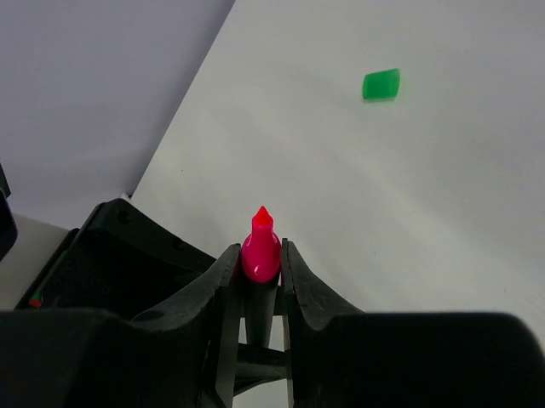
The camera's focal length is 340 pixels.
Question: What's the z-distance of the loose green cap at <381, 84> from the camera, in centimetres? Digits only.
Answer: 30.4

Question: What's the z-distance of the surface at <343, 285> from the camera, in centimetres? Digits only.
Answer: 30.8

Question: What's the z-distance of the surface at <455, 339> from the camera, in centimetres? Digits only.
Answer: 3.1

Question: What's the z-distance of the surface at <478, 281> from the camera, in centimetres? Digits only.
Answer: 23.9

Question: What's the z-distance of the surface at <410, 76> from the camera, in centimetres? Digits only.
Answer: 30.1

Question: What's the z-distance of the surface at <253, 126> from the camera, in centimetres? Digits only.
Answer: 43.1

